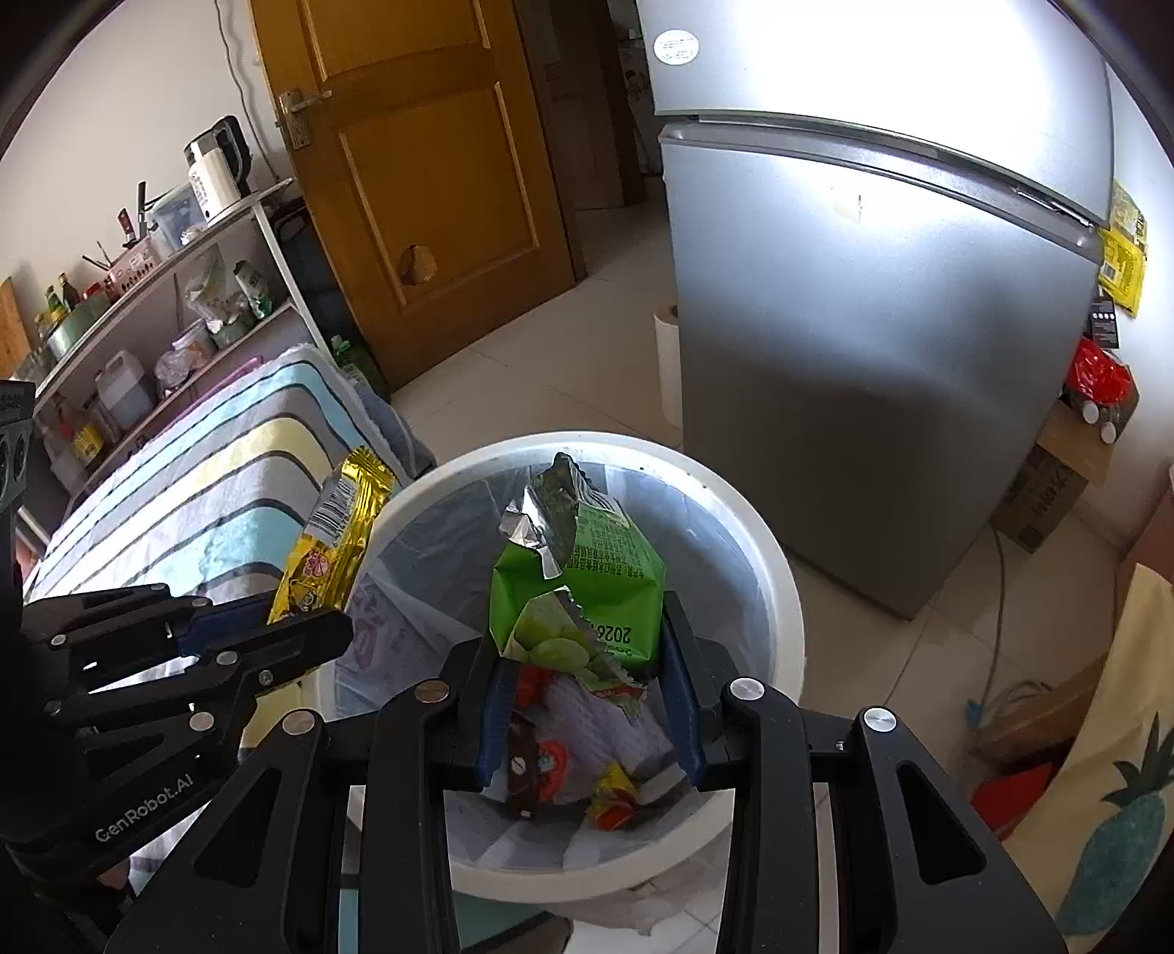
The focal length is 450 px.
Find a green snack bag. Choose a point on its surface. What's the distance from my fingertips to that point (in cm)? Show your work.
Where the fingertips would meet: at (589, 618), depth: about 12.9 cm
Green snack bag: at (572, 538), depth: about 10.2 cm
Ahead = object depth - fingertip depth = 10.2 - 12.9 = -2.7 cm
Right of the fingertips: about -0.4 cm
Down from the fingertips: about -2.6 cm
Total distance = sqrt(ahead^2 + right^2 + down^2) = sqrt((-2.7)^2 + (-0.4)^2 + (-2.6)^2) = 3.8 cm
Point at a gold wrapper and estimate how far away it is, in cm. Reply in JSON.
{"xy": [323, 561], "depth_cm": 13.3}
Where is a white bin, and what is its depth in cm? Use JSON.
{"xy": [434, 548], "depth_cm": 27.6}
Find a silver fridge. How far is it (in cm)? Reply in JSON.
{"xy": [890, 183], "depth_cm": 24.4}
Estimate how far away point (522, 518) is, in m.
0.106
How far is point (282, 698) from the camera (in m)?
0.153
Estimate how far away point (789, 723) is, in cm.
6.6
